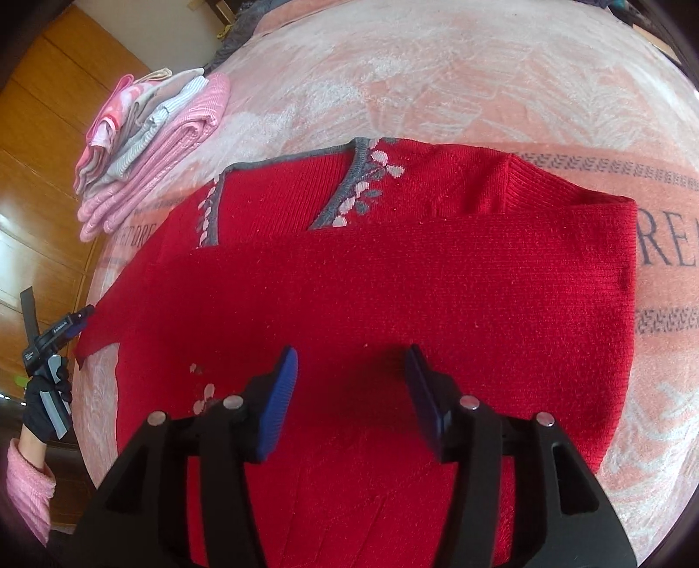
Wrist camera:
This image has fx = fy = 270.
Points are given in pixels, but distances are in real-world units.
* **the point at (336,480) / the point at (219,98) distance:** 572 millimetres
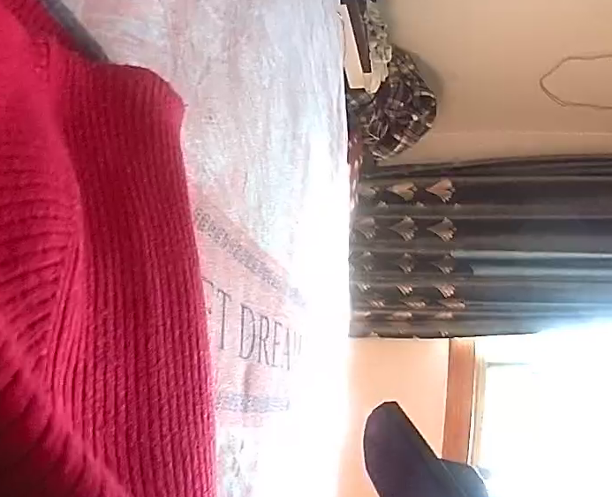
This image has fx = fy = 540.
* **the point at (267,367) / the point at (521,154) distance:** 2713 millimetres
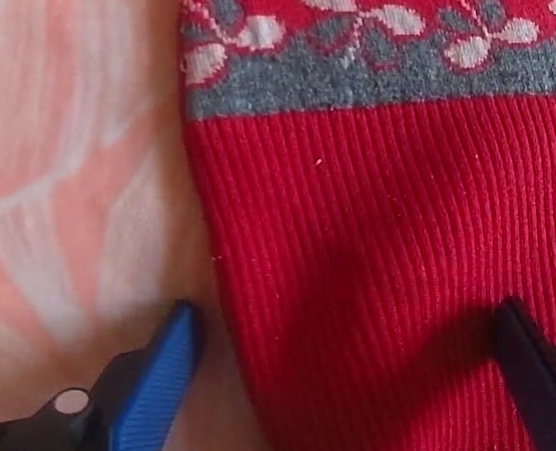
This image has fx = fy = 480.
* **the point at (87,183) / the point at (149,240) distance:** 22 millimetres
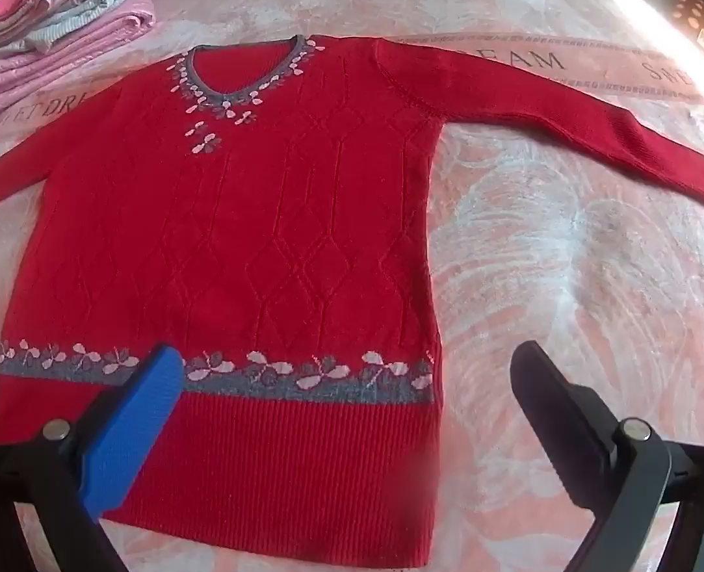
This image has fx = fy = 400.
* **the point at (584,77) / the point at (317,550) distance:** 578 millimetres
